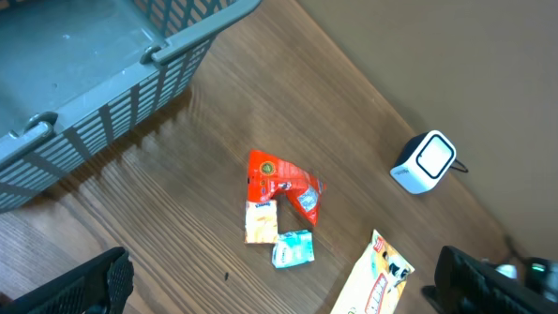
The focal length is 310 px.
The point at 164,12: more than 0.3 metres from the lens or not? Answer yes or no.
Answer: Yes
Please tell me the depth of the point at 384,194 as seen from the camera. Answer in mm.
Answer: 668 millimetres
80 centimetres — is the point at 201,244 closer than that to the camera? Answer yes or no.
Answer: Yes
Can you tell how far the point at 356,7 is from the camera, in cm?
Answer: 63.9 centimetres
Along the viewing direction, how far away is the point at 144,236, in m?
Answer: 0.471 metres
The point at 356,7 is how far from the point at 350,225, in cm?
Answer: 45.7 centimetres
